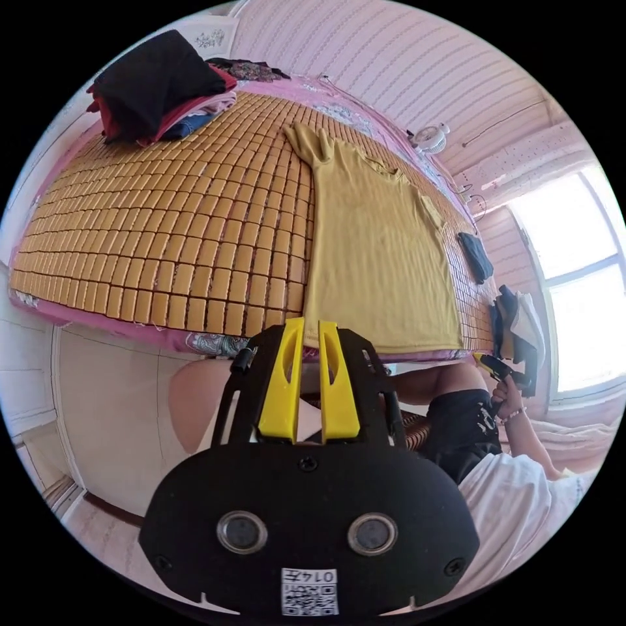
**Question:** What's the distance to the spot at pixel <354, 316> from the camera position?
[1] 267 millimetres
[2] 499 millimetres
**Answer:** 1

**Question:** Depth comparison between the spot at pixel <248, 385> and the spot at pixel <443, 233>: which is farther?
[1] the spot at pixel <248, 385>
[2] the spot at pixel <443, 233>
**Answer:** 2

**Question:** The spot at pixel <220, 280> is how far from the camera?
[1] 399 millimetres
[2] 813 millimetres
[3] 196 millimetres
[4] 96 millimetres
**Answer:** 3

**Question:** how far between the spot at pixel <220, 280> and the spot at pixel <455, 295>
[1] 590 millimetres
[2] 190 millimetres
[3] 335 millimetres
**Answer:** 1

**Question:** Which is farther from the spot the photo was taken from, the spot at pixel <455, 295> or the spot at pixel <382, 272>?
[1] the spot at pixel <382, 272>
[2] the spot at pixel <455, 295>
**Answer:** 2

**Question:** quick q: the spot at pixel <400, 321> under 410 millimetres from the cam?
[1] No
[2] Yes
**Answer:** 2

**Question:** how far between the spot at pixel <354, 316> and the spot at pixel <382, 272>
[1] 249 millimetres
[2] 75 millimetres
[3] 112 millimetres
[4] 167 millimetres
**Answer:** 3

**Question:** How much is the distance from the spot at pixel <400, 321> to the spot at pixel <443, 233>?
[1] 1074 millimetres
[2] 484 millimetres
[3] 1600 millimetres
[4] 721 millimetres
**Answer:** 2

